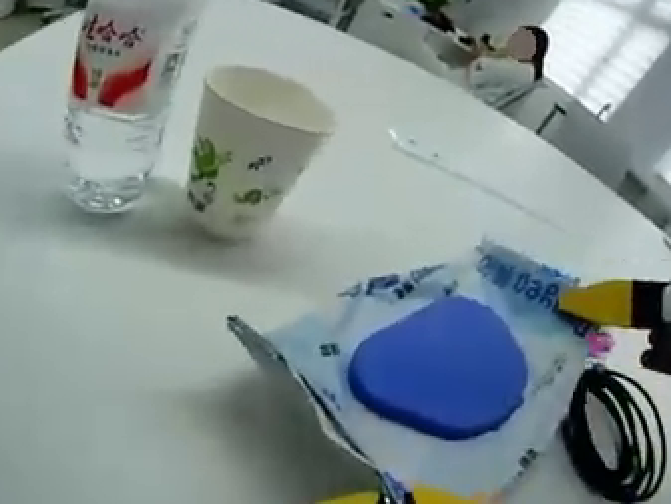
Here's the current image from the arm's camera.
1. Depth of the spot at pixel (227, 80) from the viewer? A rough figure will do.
It's about 0.21 m away.
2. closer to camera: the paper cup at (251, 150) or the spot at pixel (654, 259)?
The closer one is the paper cup at (251, 150).
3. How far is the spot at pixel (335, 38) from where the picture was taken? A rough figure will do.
Approximately 0.79 m.
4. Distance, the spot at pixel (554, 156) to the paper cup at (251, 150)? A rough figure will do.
Estimated: 1.03 m.
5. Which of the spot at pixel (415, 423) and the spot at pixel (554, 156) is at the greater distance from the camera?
I'd go with the spot at pixel (554, 156).
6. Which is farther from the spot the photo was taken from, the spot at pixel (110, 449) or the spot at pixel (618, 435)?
The spot at pixel (618, 435) is the farther one.
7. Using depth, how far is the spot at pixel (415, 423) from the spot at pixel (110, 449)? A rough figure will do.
0.12 m or so.
